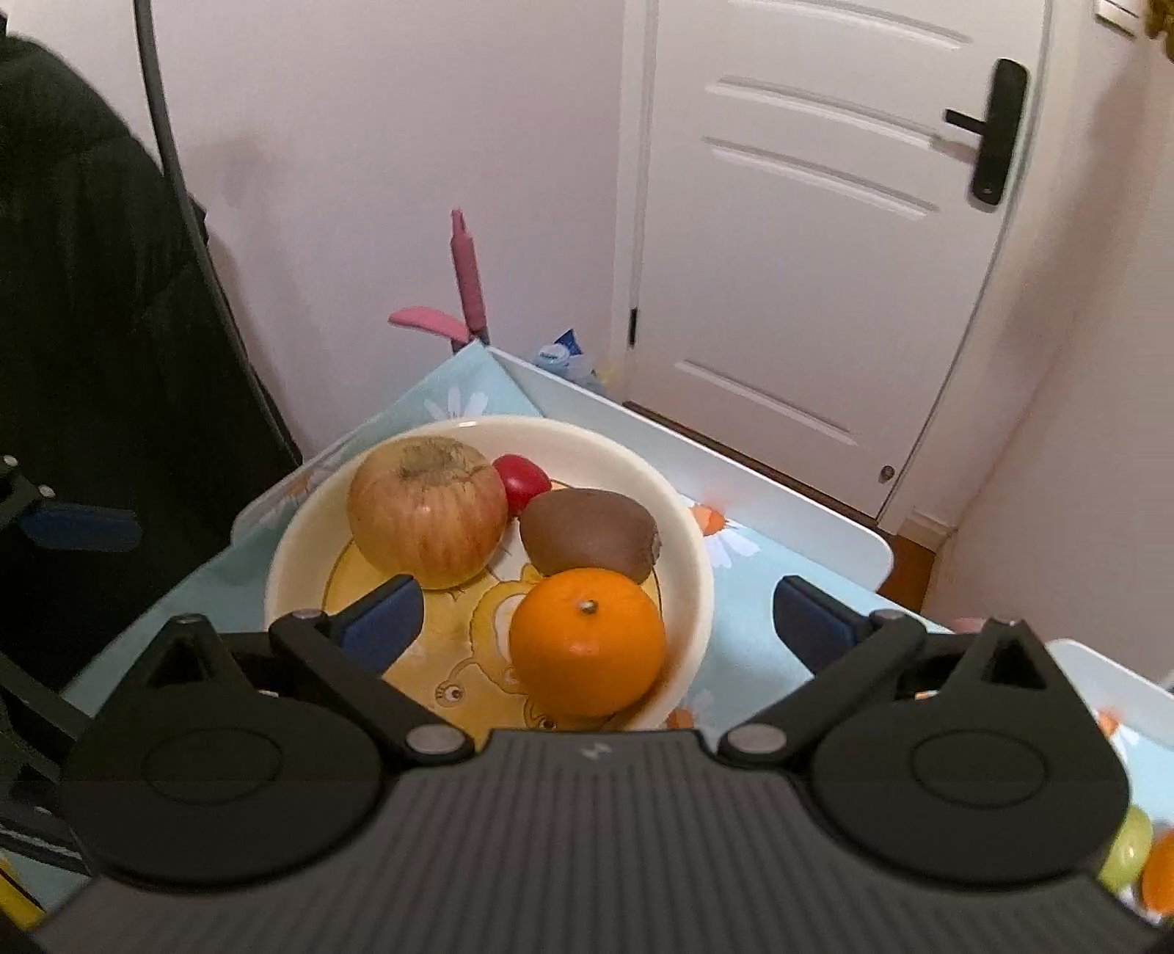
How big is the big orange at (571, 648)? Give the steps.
True size ≈ 5.9 cm
Edges: (514, 669), (659, 617)
Size in pixels = sqrt((659 - 514)^2 + (669 - 617)^2) = 154 px
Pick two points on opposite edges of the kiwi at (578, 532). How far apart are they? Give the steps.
True size ≈ 6.5 cm
Edges: (519, 528), (659, 539)
Size in pixels = sqrt((659 - 519)^2 + (539 - 528)^2) = 140 px
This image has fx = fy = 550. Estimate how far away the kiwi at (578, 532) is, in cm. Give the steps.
Distance from the camera = focal length * true size / size in pixels = 550 * 6.5 / 140 = 25.5 cm
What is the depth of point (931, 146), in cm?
72.9
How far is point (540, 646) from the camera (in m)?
0.19
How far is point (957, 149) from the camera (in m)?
0.70
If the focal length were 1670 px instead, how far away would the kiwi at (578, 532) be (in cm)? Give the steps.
Distance from the camera = focal length * true size / size in pixels = 1670 * 6.5 / 140 = 77.5 cm
